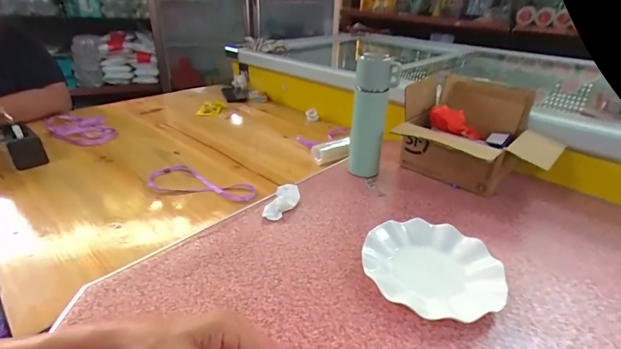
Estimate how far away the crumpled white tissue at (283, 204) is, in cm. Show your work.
Edge pixels: (295, 184), (270, 220)
True span ≈ 7.9 cm
Apparent span = √((295 − 270)² + (220 − 184)²) = 44 px
Focal length ≈ 340 px
Distance = focal length × true span ÷ apparent span = 340 × 7.9 ÷ 44 = 61.0 cm
